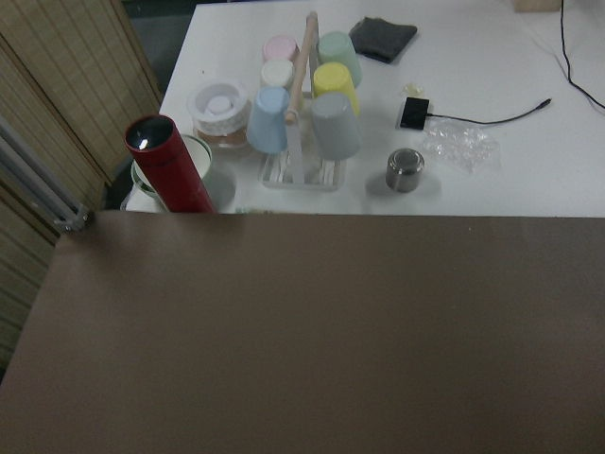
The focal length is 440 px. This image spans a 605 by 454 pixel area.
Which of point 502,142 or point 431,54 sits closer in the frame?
point 502,142

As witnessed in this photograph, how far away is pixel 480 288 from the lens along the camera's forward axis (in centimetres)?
51.5

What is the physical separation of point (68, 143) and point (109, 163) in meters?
0.216

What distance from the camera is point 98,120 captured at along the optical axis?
159.9 cm

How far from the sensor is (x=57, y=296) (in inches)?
21.79

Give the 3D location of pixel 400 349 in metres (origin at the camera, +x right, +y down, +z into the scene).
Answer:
(0.107, 0.132, 0.485)

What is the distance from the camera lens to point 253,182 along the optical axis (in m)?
0.772

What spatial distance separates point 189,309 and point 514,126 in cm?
63.9

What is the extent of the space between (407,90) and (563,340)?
0.554m

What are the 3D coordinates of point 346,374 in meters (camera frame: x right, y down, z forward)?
(0.047, 0.156, 0.475)

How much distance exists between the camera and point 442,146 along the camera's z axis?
773 millimetres

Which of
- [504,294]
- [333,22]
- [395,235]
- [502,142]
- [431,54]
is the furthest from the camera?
[333,22]

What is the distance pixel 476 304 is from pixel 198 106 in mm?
544

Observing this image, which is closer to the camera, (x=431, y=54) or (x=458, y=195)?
(x=458, y=195)

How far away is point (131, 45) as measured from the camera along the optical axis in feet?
5.402

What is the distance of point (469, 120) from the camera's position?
0.798 meters

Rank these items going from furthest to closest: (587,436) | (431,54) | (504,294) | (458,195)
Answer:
(431,54)
(458,195)
(504,294)
(587,436)

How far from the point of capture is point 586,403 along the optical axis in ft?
1.446

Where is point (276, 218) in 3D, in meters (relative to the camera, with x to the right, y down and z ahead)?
(-0.036, -0.016, 0.595)

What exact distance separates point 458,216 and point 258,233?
26.2 centimetres

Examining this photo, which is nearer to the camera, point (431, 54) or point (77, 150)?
point (431, 54)

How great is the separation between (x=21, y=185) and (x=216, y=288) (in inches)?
10.50

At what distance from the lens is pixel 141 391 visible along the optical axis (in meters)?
0.482
